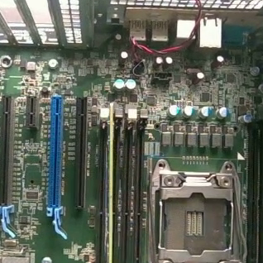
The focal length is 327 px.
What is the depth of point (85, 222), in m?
0.271
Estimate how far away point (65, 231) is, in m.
0.271
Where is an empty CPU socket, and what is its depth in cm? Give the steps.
Position in the image: (194, 219)
Endpoints: (151, 221), (236, 220)
Apparent size = sqrt((236 - 151)^2 + (221 - 220)^2) = 85 px
Physical size: about 7.1 cm
Distance from the camera = focal length * physical size / apparent size = 327 * 7.1 / 85 = 27.3 cm
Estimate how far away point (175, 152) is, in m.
0.273
